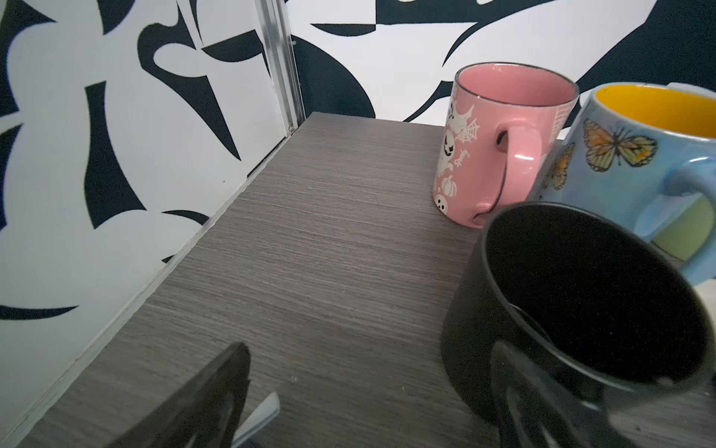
The end effector points straight at the pink mug located at (483,150) after shifting 90 mm right and 43 mm up.
The gripper's remaining advance to be level with the black mug located at (578,333) is 42 mm.
Measured along the approach axis, the fingertips are short of the pink mug located at (483,150) by 127 mm.
To bring the tool in line with the black mug located at (578,333), nudge it right.
